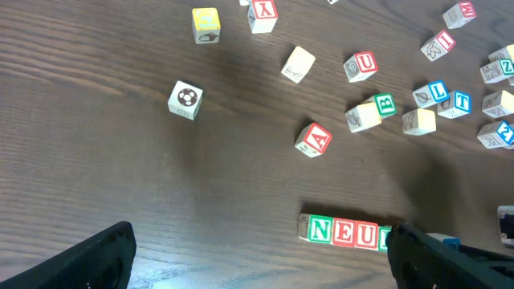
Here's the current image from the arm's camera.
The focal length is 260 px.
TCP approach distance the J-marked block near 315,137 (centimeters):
21.8
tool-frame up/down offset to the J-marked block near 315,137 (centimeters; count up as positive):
-5.9
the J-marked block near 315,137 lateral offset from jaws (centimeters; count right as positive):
+6.9
